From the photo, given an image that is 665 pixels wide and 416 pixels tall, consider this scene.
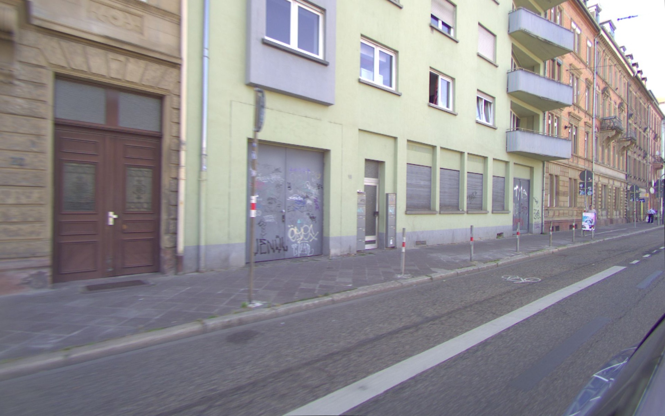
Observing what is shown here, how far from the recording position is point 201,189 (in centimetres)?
696

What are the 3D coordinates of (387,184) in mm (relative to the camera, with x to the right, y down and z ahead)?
(1882, -607, 10996)

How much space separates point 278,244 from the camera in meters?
8.60

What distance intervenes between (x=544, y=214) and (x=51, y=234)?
71.3ft

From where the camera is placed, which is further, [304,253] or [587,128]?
[587,128]

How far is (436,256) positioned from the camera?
971cm

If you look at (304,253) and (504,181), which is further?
(504,181)

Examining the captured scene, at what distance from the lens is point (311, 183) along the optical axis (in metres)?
9.22

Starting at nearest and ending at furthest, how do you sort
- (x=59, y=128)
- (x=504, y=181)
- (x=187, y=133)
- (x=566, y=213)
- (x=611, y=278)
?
(x=59, y=128) → (x=187, y=133) → (x=611, y=278) → (x=504, y=181) → (x=566, y=213)

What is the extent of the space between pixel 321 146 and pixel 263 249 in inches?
120

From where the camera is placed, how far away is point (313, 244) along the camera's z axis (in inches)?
367

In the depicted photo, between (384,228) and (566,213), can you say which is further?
(566,213)

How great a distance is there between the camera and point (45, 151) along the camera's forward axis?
549 cm

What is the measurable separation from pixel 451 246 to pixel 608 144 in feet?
87.1

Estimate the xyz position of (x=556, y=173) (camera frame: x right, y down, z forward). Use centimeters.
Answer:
(1375, -178, 2075)

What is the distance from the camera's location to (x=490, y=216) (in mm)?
15253

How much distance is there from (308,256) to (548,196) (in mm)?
17279

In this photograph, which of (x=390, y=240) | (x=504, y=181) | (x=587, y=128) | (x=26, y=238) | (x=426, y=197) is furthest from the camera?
(x=587, y=128)

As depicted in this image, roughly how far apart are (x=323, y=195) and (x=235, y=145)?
293 cm

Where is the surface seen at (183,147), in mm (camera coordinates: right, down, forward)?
(-2819, -1064, 6716)

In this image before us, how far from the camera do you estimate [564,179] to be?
21.6 meters

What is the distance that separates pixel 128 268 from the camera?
6536 millimetres

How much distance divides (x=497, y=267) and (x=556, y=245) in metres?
5.71
